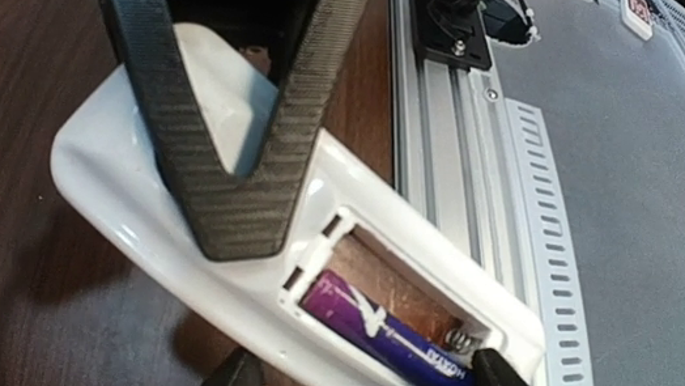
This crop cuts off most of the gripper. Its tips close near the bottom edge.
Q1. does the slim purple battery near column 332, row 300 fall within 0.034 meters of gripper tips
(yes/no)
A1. yes

